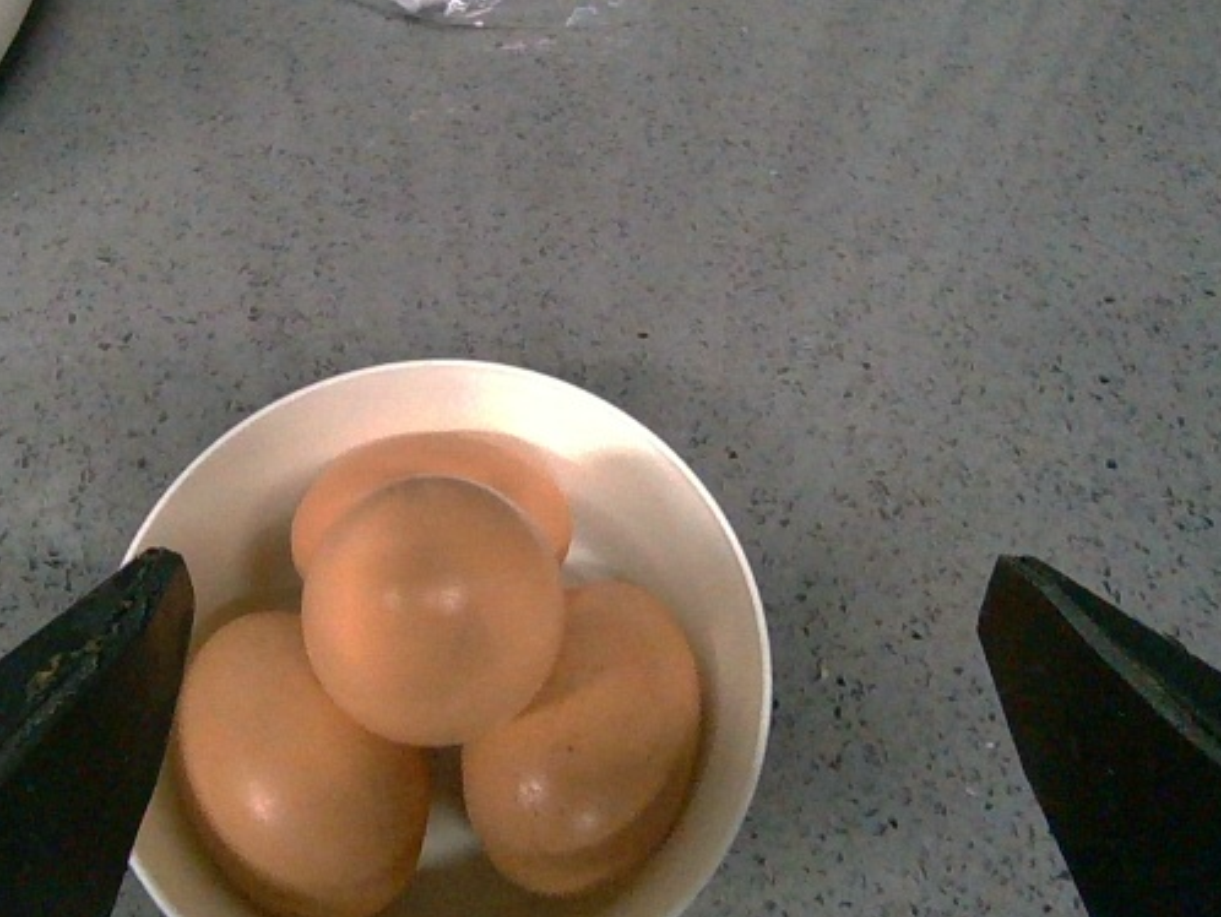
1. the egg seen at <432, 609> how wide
4.1 centimeters
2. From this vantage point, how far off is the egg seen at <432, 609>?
14.1 centimeters
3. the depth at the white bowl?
19.6 centimeters
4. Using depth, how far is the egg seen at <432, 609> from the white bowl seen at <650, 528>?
6.8 centimeters
